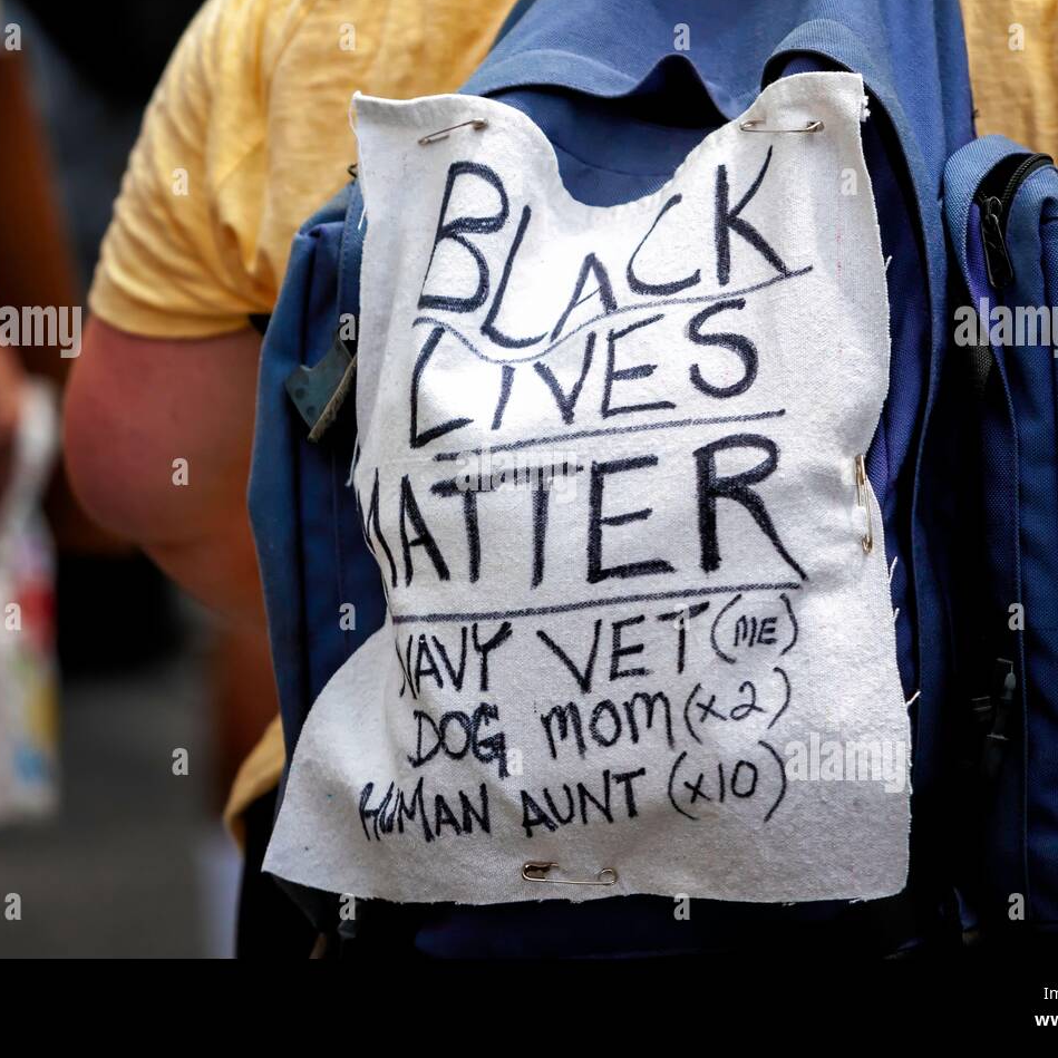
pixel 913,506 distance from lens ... 98 centimetres
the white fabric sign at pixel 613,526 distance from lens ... 97 centimetres
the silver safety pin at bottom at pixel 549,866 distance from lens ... 100 centimetres
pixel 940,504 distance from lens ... 101 centimetres
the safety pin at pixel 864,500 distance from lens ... 97 centimetres
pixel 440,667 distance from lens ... 99 centimetres
